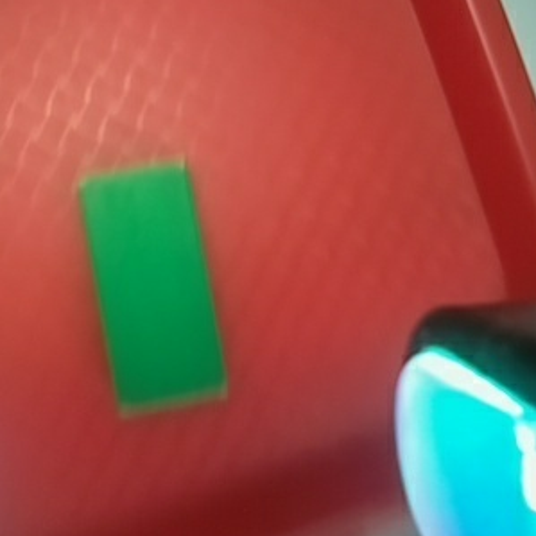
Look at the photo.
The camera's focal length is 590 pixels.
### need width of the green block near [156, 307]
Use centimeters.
3.0 cm

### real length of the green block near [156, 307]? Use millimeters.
63 mm

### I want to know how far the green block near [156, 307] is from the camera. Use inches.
6.2 in

